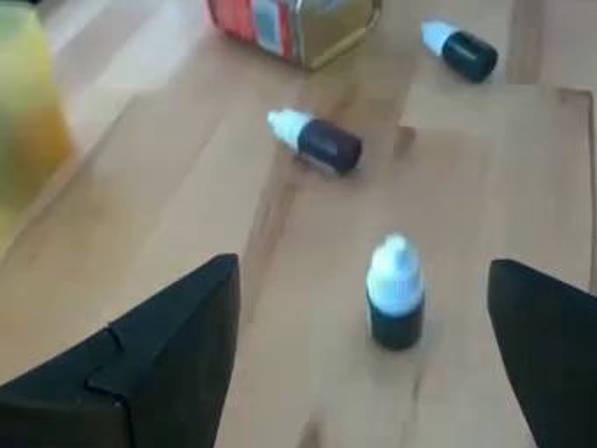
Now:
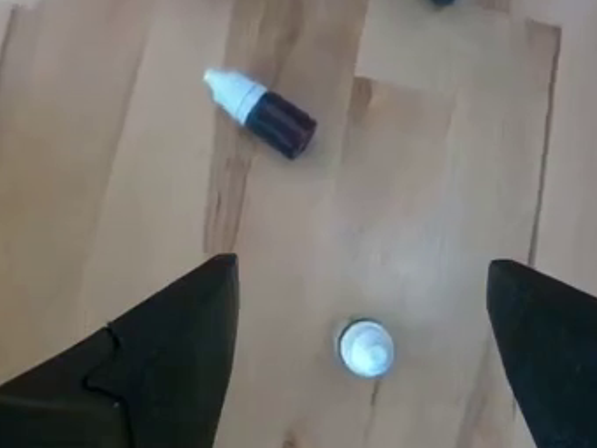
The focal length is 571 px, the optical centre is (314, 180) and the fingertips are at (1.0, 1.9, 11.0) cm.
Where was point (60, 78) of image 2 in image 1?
[155, 134]
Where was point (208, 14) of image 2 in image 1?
[279, 94]
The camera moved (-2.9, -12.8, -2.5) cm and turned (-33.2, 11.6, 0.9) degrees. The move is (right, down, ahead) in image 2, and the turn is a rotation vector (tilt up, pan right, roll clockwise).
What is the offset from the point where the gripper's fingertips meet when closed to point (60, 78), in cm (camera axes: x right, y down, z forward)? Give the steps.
Match in image 1: (155, 134)
Lens distortion: small
Without the rotation = (155, 134) rotated by (33.2, -11.6, -0.9) degrees = (-53, -286)
Disparity in y = -286 - 78 = -364 px
Pixels from centre = -286 - 180 = -466 px
Depth = (focal length · move down - pixels from centre · move ahead) / disparity = (571 · (-12.8) - (-466) · (-2.5)) / (-364) = (-7308.8 - 1165) / (-364) = -8473.8 / (-364) = 23.3 cm
Right of the camera = (x - centre x) · depth / focal length = (60 - 314) · 23.3 / 571 = -10.4 cm
Down from the camera = (y - centre y) · depth / focal length = (78 - 180) · 23.3 / 571 = -4.2 cm
From the fingertips = (right, down, depth) - fingertips = (-10.4, -4.2, 23.3) - (1.0, 1.9, 11.0) = (-11.4, -6.1, 12.3) cm
If I closed now, would that point be between the fingertips? no
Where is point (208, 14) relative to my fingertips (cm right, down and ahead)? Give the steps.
Match in image 1: (279, 94)
Lens distortion: small
Without the rotation = (279, 94) rotated by (33.2, -11.6, -0.9) degrees = (118, -344)
Disparity in y = -344 - 14 = -358 px
Pixels from centre = -344 - 180 = -524 px
Depth = (focal length · move down - pixels from centre · move ahead) / disparity = (571 · (-12.8) - (-524) · (-2.5)) / (-358) = (-7308.8 - 1310) / (-358) = -8618.8 / (-358) = 24.1 cm
Right of the camera = (x - centre x) · depth / focal length = (208 - 314) · 24.1 / 571 = -4.5 cm
Down from the camera = (y - centre y) · depth / focal length = (14 - 180) · 24.1 / 571 = -7.0 cm
From the fingertips = (right, down, depth) - fingertips = (-4.5, -7.0, 24.1) - (1.0, 1.9, 11.0) = (-5.5, -8.9, 13.1) cm
If I closed now, would that point be between the fingertips? no
